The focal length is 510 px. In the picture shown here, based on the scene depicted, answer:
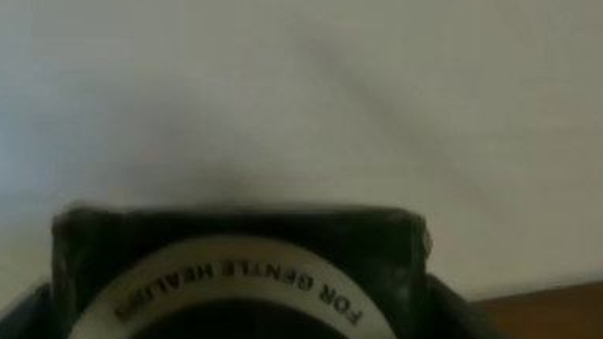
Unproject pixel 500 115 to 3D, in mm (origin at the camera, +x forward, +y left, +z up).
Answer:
(256, -93, 26)

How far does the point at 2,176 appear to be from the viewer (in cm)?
17.5

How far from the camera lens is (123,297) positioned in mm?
65

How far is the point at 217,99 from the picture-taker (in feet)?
0.650

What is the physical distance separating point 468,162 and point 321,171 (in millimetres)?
79

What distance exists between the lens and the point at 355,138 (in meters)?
0.228

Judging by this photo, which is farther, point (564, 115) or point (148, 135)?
point (564, 115)

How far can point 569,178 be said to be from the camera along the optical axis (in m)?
0.302

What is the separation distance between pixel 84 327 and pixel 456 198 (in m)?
0.231

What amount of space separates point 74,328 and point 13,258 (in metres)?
0.147

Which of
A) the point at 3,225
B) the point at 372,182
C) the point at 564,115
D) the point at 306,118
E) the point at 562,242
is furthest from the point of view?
the point at 562,242

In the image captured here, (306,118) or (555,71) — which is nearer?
(306,118)

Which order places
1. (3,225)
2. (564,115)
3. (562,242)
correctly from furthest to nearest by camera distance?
(562,242)
(564,115)
(3,225)

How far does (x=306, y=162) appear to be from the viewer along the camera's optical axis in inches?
8.74

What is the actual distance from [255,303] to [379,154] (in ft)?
0.576

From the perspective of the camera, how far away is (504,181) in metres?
0.280

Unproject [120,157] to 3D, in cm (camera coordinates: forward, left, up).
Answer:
(18.9, 7.0, 0.4)

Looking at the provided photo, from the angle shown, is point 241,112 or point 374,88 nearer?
point 241,112

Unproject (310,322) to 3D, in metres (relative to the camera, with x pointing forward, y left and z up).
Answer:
(0.068, -0.001, -0.020)

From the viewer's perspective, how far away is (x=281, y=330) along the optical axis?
0.066 m

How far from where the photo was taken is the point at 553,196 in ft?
1.006

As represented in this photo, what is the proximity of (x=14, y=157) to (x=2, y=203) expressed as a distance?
18 mm

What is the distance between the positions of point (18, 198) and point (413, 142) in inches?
6.67
